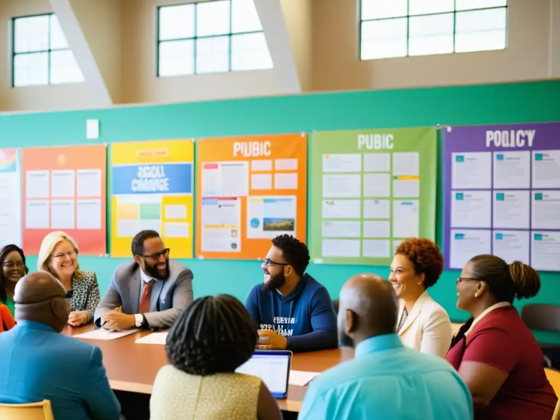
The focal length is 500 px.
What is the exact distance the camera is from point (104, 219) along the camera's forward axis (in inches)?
192

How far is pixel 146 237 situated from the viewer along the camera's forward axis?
3148 millimetres

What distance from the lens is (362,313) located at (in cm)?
133

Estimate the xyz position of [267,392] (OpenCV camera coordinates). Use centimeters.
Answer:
(-3, 49, 136)

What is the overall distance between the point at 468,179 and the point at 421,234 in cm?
55

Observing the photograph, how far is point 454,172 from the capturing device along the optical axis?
3.87m

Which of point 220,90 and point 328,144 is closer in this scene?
point 328,144

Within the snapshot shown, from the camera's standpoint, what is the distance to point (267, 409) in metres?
1.34

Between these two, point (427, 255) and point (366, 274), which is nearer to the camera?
point (366, 274)

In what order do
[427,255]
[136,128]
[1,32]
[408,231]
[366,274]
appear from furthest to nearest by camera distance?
1. [1,32]
2. [136,128]
3. [408,231]
4. [427,255]
5. [366,274]

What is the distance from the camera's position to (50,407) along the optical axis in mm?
1540

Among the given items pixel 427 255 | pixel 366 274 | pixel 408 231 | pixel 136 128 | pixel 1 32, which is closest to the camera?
pixel 366 274

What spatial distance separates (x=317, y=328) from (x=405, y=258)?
1.93 ft

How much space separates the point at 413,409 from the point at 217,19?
4692 millimetres

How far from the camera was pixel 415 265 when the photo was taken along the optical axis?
245cm

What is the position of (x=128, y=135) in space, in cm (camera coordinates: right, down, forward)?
(-145, -71, 480)

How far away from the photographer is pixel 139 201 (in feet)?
15.6

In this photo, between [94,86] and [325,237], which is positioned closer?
[325,237]

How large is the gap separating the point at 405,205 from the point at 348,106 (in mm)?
938

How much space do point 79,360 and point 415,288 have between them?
5.07 ft

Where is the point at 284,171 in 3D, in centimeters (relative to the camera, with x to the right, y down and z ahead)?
(4, -33, 431)

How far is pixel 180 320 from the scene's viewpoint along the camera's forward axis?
1.38m

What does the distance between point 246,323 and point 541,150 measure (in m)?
3.15
